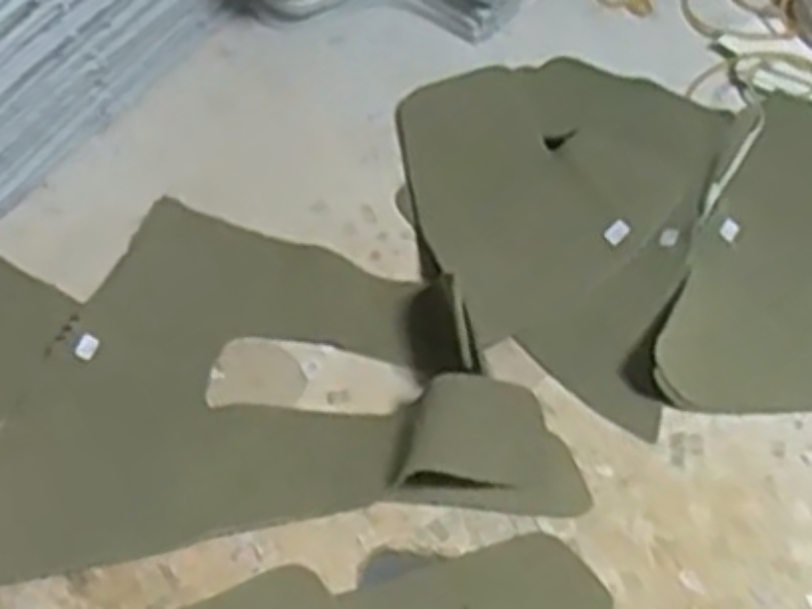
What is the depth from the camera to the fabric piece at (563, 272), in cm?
41.1
